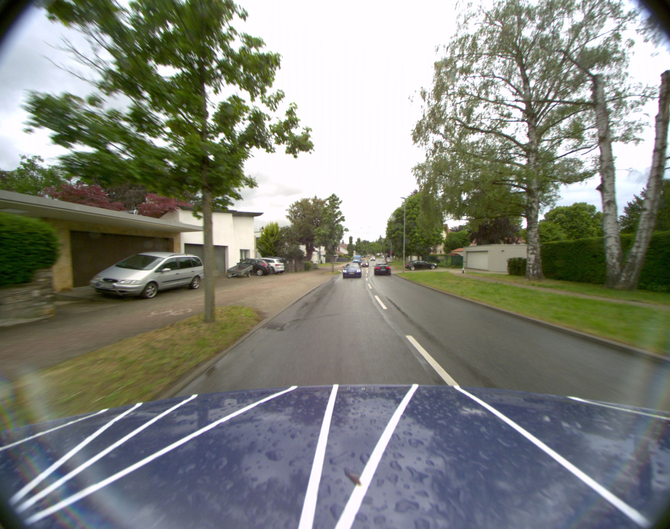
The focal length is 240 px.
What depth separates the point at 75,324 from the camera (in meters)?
5.96

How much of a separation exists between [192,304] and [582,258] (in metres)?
20.5

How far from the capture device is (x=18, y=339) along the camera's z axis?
4.77m

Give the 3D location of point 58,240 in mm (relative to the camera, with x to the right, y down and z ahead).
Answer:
(-7176, -675, 6067)

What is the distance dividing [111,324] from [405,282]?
16852 millimetres

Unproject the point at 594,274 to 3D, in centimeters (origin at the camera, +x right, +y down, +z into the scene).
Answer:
(1453, 39, 1325)

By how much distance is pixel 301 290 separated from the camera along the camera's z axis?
14.0 meters

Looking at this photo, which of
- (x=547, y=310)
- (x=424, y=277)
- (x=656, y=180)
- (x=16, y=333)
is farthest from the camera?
(x=424, y=277)

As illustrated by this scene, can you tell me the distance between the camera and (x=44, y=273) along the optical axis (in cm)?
583

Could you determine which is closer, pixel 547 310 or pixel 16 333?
pixel 16 333

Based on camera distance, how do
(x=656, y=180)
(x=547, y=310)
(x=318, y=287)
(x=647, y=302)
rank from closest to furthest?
(x=547, y=310), (x=647, y=302), (x=656, y=180), (x=318, y=287)

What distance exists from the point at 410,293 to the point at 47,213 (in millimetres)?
13648

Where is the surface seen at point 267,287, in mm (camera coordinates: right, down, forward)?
(-4054, 1220, 13830)

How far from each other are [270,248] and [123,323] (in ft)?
92.8

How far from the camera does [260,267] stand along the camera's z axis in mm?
21419

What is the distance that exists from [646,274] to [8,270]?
72.8 ft

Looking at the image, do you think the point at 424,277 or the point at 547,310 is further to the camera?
the point at 424,277

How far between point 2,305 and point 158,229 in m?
6.96

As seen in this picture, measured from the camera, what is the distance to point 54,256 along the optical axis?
19.5ft

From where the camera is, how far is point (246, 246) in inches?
1067

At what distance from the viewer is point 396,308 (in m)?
8.33

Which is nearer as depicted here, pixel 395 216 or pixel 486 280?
pixel 486 280

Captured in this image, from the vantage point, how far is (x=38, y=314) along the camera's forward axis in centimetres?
575
